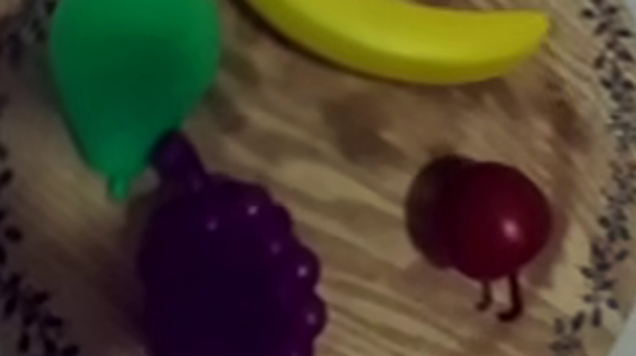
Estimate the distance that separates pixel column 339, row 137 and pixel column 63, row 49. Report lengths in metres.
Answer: 0.126 m
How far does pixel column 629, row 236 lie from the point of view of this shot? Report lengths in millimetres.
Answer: 348 mm
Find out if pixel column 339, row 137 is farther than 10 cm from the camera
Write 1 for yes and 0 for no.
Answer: 1
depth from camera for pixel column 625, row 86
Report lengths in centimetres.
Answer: 34.7 cm
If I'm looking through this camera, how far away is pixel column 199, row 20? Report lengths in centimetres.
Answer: 26.3 cm
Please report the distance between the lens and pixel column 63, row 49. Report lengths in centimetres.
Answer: 25.8 cm
